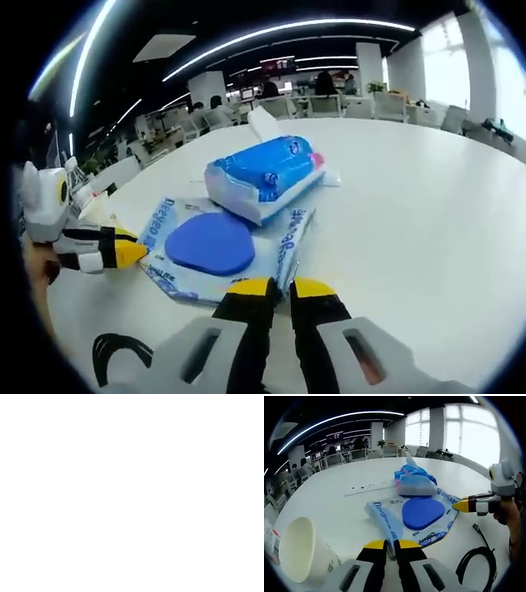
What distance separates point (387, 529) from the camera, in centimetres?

13.1

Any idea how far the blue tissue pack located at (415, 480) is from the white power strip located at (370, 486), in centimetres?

15.7

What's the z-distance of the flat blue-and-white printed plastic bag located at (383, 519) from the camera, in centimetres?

14.9

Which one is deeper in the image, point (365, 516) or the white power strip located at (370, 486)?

white power strip located at (370, 486)

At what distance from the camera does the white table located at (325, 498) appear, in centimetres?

22.7

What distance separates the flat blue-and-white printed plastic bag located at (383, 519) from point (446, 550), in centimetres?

12.8

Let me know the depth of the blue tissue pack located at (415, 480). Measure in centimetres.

19.9

